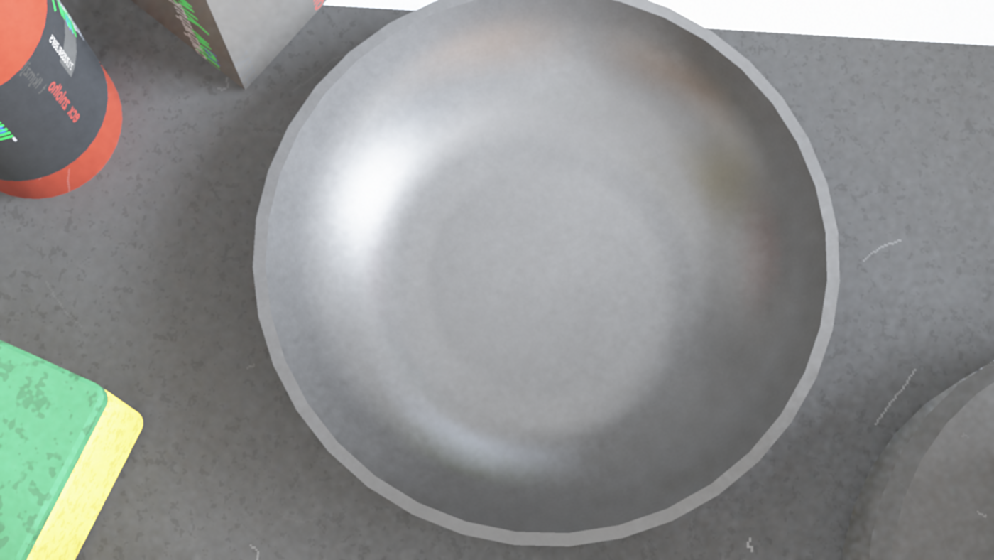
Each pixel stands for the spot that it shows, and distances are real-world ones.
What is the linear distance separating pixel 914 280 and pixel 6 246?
0.780ft

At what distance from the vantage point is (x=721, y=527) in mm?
362

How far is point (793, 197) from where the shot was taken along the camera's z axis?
1.179 ft

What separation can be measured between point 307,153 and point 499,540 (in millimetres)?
107

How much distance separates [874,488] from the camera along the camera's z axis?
345 mm

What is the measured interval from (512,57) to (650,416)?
0.099 m

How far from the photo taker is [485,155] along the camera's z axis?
0.382 metres

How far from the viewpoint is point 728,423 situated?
0.350 m

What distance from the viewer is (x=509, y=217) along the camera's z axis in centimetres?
37.8

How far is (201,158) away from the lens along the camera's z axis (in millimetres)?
386

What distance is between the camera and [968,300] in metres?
0.377

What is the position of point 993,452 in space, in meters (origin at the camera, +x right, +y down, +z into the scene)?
(0.114, 0.039, 0.332)

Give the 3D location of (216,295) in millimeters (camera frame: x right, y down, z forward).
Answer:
(-73, 4, 376)

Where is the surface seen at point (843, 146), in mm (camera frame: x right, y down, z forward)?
(93, -36, 387)

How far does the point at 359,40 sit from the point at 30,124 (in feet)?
0.310

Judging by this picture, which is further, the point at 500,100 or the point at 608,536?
the point at 500,100

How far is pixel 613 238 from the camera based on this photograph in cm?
37.6

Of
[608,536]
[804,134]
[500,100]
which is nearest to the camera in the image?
[608,536]

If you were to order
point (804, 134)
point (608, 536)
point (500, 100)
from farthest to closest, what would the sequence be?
point (500, 100)
point (804, 134)
point (608, 536)

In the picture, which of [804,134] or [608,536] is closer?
[608,536]

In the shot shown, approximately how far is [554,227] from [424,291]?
3.8 cm

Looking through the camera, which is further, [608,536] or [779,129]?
[779,129]
